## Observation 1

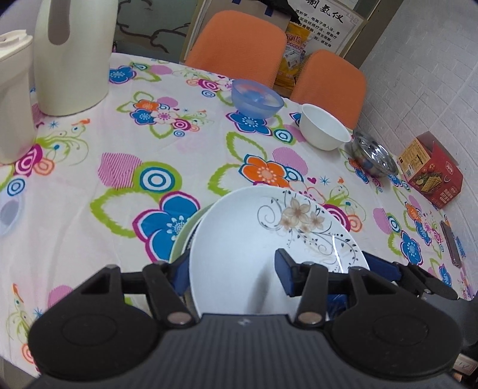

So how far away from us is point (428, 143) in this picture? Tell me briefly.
Approximately 478 mm.
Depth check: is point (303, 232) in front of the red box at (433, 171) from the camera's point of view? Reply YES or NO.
YES
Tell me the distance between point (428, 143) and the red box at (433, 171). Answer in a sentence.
It's about 80 mm.
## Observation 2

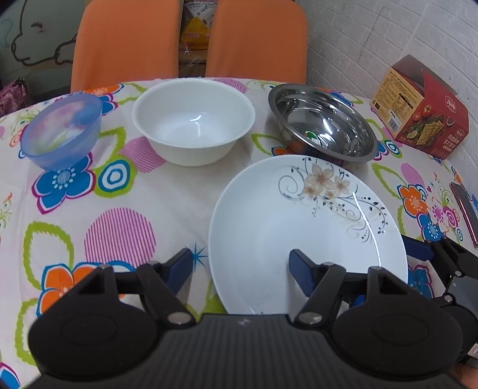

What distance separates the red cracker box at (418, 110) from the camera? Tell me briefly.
282 mm, roughly.
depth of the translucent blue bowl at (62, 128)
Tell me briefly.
About 197 mm from the camera.
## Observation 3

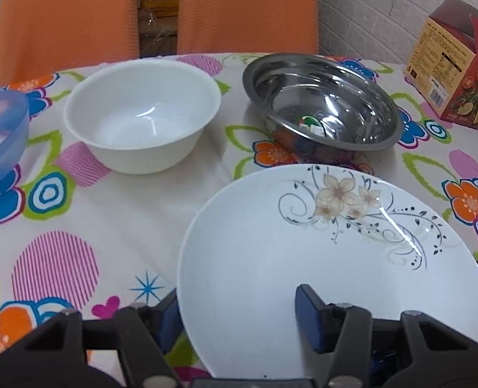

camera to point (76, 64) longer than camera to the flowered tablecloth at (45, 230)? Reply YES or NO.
YES
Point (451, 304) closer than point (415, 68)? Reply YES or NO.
YES
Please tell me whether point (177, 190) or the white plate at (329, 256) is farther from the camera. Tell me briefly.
point (177, 190)
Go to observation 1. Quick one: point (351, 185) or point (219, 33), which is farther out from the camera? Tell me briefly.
Point (219, 33), by depth.
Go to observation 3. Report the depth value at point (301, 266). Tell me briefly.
About 173 mm from the camera.
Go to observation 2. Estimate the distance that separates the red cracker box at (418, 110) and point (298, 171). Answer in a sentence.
It comes to 295 mm.
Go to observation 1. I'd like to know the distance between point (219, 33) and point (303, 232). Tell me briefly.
approx 855 mm
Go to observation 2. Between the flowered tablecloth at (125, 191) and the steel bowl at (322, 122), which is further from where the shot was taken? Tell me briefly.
Probably the steel bowl.
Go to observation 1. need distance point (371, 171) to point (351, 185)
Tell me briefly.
Straight line: 98 mm.
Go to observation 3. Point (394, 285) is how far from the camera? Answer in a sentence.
It's about 169 mm away.
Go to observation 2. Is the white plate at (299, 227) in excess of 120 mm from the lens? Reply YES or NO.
YES
